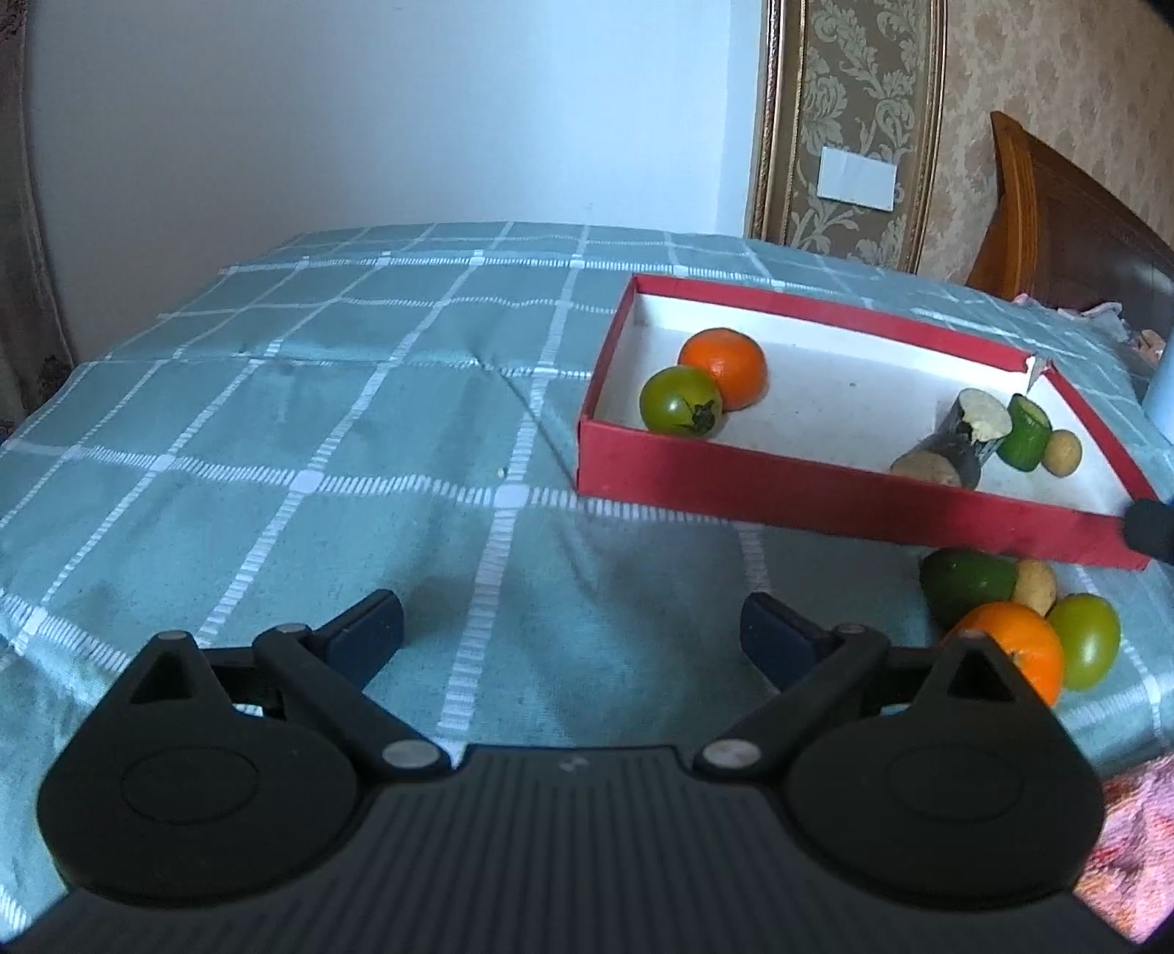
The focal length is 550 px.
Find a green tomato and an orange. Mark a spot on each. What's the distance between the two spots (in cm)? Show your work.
Green tomato: at (679, 398), depth ≈ 22.0 cm
Orange: at (735, 362), depth ≈ 24.7 cm
Difference in the image plane ≈ 4.0 cm
Depth difference = 24.7 − 22.0 = 2.7 cm
Distance = √(difference in the image plane² + depth difference²) = √(4.0² + 2.7²) = 4.8 cm
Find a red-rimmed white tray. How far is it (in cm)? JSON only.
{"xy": [862, 382], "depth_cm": 30.0}
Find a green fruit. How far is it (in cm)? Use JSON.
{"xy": [960, 581], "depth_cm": 15.0}
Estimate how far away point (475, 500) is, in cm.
20.7
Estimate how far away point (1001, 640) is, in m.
0.11
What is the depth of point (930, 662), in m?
0.08
